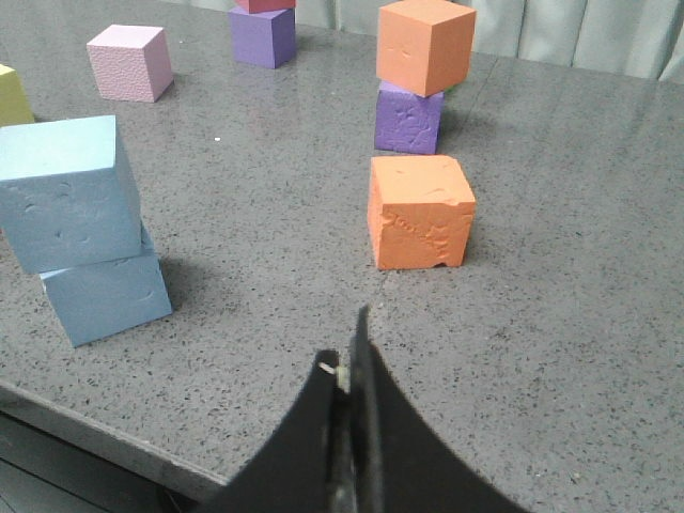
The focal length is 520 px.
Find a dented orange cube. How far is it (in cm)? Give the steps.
Position in the image: (421, 198)
Edge pixels: (421, 155), (421, 267)
Size in the image = 267 - 155 = 112 px
Physical size: about 8.2 cm
Depth = focal length * physical size / size in the image = 520 * 8.2 / 112 = 38.1 cm
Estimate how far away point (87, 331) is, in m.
0.321
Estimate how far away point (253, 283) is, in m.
0.368
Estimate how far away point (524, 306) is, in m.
0.356
